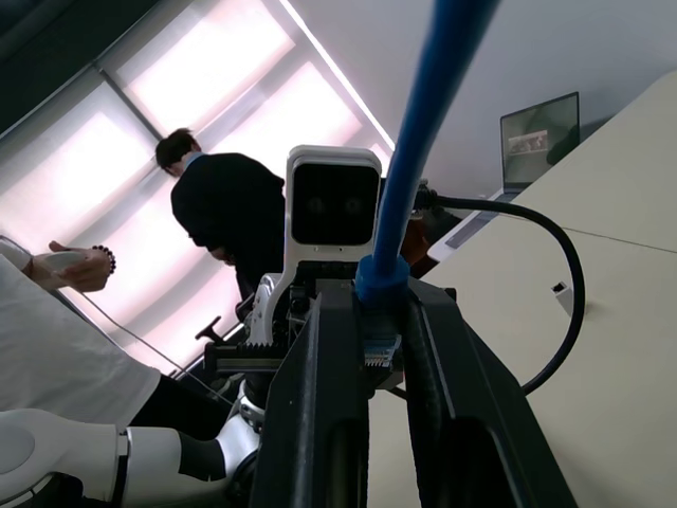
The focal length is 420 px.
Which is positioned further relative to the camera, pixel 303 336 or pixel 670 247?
pixel 670 247

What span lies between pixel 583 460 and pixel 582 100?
95.1cm

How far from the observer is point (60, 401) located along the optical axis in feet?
2.957

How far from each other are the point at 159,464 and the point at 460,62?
361mm

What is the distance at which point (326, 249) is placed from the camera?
0.669 ft

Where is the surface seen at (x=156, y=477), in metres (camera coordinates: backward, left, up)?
(-0.314, 0.135, -0.171)

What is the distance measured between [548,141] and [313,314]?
1229mm

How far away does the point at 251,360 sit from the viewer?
0.647ft

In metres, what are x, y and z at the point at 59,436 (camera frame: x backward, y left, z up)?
(-0.293, 0.195, -0.131)

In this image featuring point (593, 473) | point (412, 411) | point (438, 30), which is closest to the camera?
point (438, 30)

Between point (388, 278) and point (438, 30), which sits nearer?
point (438, 30)

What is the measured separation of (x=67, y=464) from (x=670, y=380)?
1.394 ft

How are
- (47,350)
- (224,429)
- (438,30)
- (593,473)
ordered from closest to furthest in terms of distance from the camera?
1. (438,30)
2. (593,473)
3. (224,429)
4. (47,350)

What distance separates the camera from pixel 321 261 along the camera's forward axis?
19.9 cm

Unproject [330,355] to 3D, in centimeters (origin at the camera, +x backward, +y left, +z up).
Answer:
(-6.7, 0.0, -1.6)

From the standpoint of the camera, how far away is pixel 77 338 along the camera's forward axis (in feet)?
3.108

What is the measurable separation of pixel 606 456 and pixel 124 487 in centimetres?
34.2

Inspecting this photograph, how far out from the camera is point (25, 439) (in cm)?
27.8

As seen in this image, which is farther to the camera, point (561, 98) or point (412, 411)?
point (561, 98)

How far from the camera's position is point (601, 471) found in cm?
27.6

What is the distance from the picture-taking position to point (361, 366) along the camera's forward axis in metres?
0.065

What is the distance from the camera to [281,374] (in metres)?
0.069

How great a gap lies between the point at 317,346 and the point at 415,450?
2.6 centimetres
